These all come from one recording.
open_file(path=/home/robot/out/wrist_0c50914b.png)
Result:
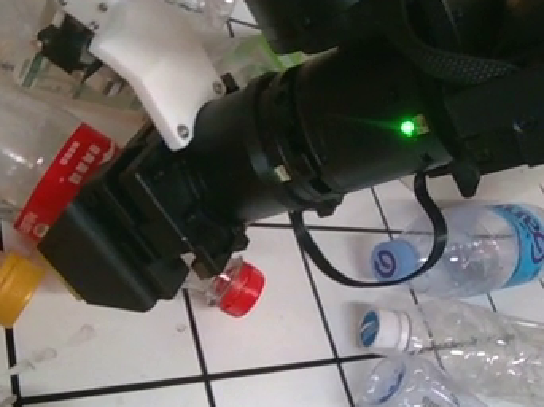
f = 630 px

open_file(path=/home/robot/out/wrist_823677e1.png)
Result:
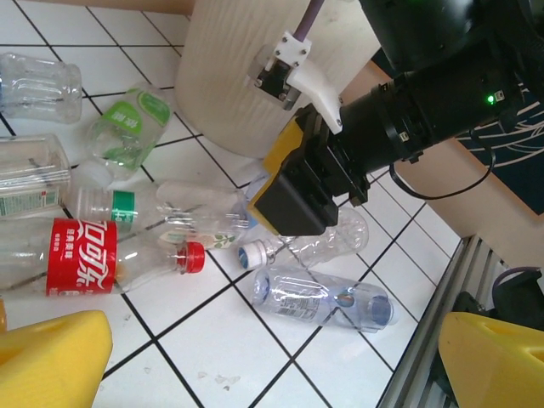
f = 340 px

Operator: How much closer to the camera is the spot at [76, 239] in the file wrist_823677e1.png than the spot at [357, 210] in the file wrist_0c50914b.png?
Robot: 9.7 in.
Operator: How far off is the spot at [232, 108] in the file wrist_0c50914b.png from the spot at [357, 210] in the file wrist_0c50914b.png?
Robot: 10.3 in.
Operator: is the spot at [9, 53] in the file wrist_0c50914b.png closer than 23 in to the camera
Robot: Yep.
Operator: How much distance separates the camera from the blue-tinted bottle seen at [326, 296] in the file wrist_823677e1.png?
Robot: 13.9 in.
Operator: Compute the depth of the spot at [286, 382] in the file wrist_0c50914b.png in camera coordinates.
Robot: 14.7 in.
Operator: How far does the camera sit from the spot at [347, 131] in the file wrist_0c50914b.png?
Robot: 9.0 in.
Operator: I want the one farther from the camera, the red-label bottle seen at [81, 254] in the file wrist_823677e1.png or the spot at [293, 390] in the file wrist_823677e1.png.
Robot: The spot at [293, 390] in the file wrist_823677e1.png.
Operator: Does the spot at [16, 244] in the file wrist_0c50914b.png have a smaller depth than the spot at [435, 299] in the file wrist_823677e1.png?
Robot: Yep.
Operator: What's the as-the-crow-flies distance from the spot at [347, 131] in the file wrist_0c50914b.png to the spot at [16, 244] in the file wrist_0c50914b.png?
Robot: 7.5 in.
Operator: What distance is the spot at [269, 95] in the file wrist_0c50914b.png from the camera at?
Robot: 9.7 in.
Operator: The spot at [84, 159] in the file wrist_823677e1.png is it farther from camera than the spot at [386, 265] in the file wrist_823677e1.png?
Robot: Nope.
